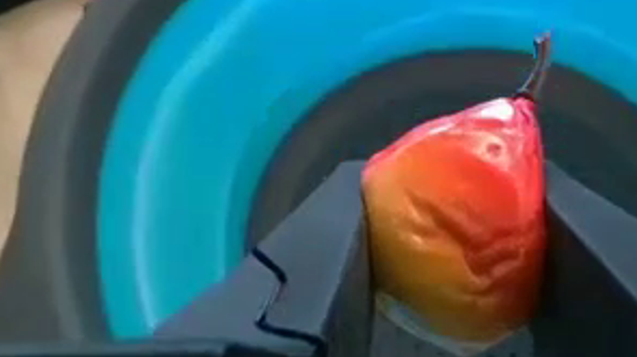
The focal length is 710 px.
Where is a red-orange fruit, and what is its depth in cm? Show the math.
Pixel: (456, 215)
Edges: (363, 193), (544, 195)
Size in pixels = sqrt((544 - 363)^2 + (195 - 193)^2) = 181 px
Actual size ≈ 2.3 cm
Distance from the camera = focal length * actual size / size in pixels = 710 * 2.3 / 181 = 9.0 cm
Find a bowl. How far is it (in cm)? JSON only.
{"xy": [201, 107], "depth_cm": 19.1}
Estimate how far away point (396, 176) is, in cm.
9.0
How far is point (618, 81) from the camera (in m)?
0.228
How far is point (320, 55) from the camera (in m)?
0.222
